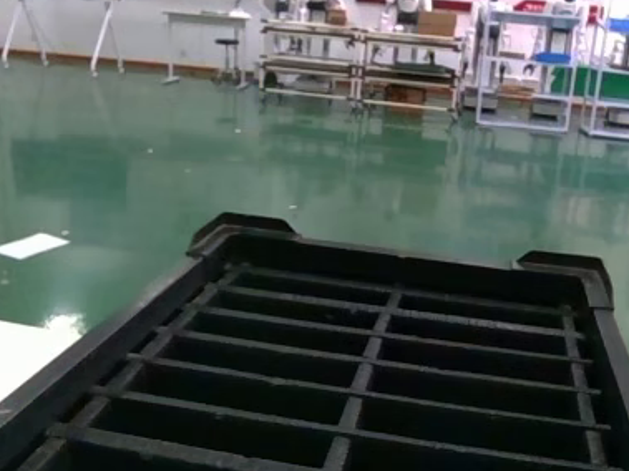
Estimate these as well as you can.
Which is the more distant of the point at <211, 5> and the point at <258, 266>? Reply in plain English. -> Between the point at <211, 5> and the point at <258, 266>, the one lying at greater depth is the point at <211, 5>.
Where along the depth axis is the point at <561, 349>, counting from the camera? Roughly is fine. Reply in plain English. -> The camera sees the point at <561, 349> at a depth of 0.5 meters.
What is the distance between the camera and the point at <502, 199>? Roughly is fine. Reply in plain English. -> The point at <502, 199> is at a depth of 3.8 meters.
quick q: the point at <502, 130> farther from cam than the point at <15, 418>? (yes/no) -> Yes.
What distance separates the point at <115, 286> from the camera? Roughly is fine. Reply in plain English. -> Along the camera's viewing axis, the point at <115, 286> is 2.5 meters out.
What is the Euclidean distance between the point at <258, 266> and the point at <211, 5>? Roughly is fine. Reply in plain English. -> In the real scene, the point at <258, 266> and the point at <211, 5> are separated by 6.4 meters, point to point.
